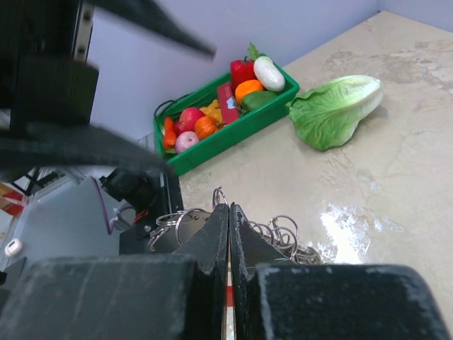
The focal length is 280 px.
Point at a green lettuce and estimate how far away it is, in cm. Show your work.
Pixel: (326, 115)
Endpoints: (295, 130), (382, 93)
Apparent size = sqrt((382 - 295)^2 + (130 - 93)^2) = 95 px
True size: about 17.0 cm
Distance from the camera = focal length * true size / apparent size = 280 * 17.0 / 95 = 50.1 cm
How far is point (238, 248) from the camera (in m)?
0.084
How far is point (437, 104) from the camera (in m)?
0.508
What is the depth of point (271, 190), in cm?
55.0
